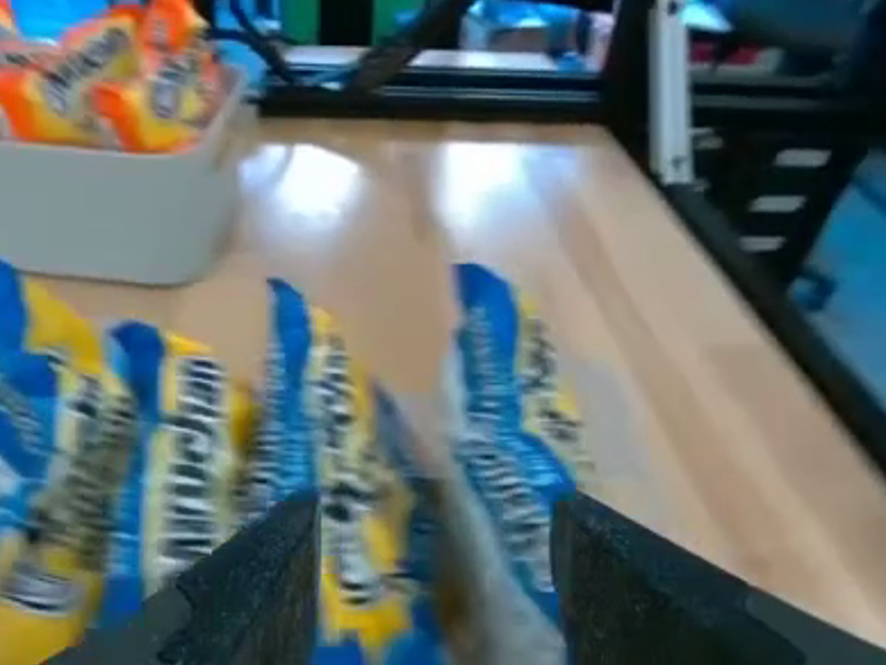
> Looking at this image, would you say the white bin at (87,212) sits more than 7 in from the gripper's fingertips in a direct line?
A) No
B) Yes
B
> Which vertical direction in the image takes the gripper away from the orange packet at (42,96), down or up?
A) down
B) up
A
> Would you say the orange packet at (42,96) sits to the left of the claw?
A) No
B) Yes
B
